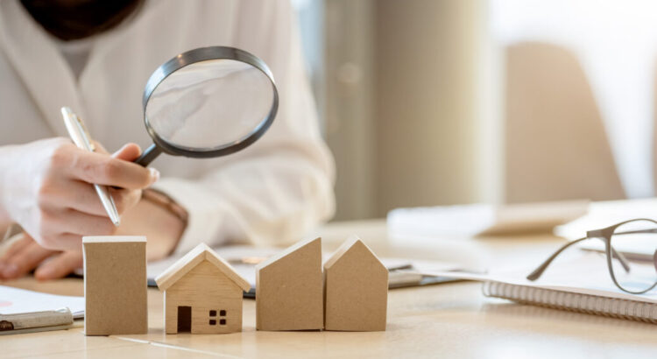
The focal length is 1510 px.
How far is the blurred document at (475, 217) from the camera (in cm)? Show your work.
Endpoints: (386, 222), (584, 214)
True size ≈ 22.7 cm
Size in the image = √((584 − 386)² + (222 − 214)²) = 198 px
Depth = focal length × true size ÷ size in the image = 1510 × 22.7 ÷ 198 = 173.1 cm
